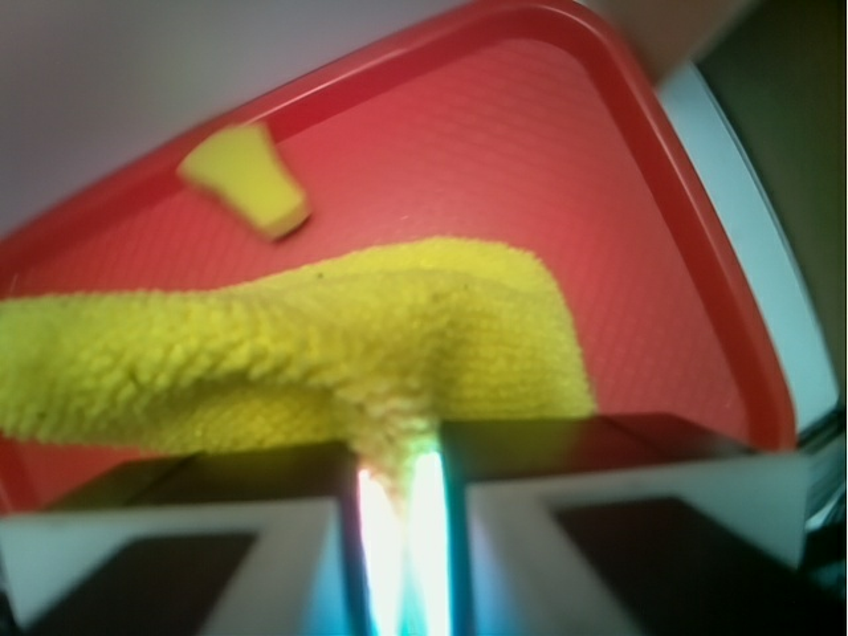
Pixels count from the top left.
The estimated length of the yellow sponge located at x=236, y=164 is 6.3 cm.
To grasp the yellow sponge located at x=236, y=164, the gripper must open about 3.7 cm.
